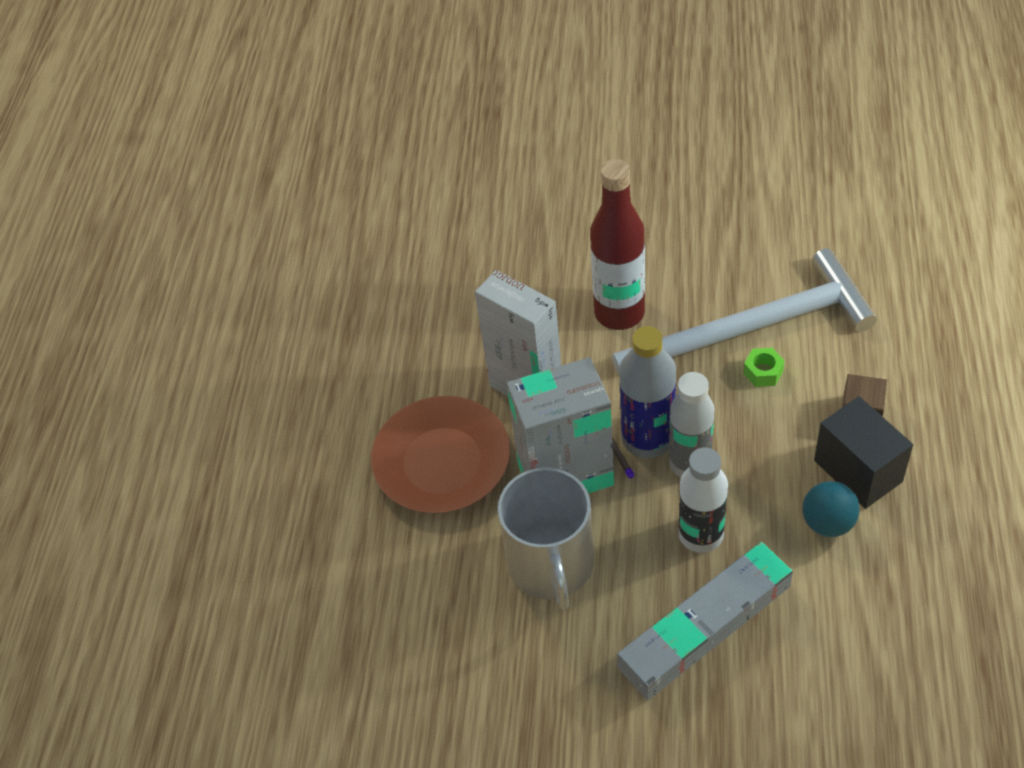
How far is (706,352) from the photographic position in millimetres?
1552

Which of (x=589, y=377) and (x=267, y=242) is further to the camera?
(x=267, y=242)

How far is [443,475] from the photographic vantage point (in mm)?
1478

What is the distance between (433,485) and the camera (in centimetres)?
147.1

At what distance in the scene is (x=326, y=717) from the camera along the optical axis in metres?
1.327

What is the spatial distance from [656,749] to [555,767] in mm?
97

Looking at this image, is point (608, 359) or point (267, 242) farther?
point (267, 242)

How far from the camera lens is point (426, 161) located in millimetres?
1773

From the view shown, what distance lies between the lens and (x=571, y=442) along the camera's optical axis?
1367 mm

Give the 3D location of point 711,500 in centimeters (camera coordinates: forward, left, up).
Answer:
(132.1, -19.4, -11.3)

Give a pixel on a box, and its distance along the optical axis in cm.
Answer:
[704, 620], 131.8 cm

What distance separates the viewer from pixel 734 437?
148.1 centimetres

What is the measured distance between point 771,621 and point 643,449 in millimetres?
231

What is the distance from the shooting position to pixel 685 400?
1354 mm

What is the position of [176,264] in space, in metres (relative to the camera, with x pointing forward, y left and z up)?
(1.701, 0.420, 0.150)

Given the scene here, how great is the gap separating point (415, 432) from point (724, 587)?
0.390 meters

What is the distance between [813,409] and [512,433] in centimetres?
33.2

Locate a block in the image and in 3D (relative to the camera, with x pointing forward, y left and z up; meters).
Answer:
(862, 451), at (1.373, -0.354, -0.068)

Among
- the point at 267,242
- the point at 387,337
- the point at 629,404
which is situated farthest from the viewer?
the point at 267,242
